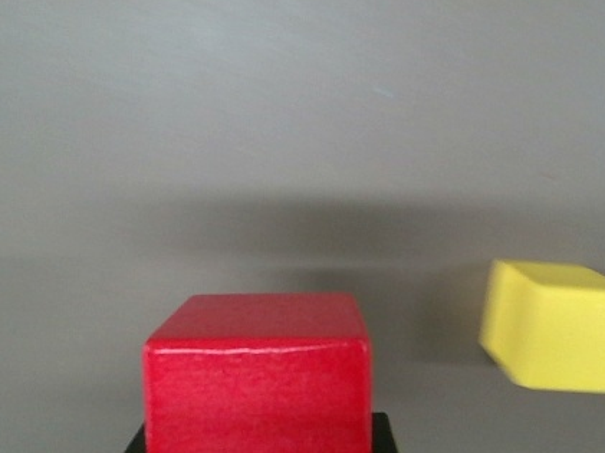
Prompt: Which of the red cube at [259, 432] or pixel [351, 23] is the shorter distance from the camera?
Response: red cube at [259, 432]

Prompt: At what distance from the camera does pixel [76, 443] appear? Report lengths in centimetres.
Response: 30

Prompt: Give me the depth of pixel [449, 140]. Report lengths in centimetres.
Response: 28

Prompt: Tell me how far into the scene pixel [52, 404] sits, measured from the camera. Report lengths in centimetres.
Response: 30

